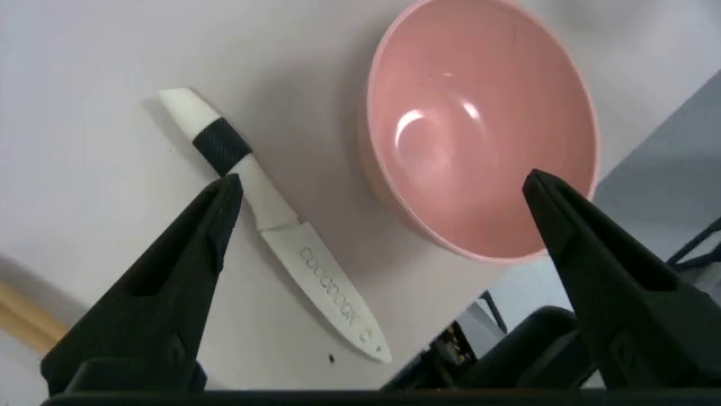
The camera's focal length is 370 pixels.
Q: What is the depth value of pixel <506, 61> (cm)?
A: ~23.4 centimeters.
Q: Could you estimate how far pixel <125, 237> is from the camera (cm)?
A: ~19.8 centimeters.
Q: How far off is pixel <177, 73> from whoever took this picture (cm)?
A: ~21.6 centimeters.
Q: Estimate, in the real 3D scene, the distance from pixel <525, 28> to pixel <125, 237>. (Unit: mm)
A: ~258 millimeters.
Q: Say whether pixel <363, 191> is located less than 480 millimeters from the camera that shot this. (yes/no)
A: Yes.
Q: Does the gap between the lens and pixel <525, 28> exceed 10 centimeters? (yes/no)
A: Yes.
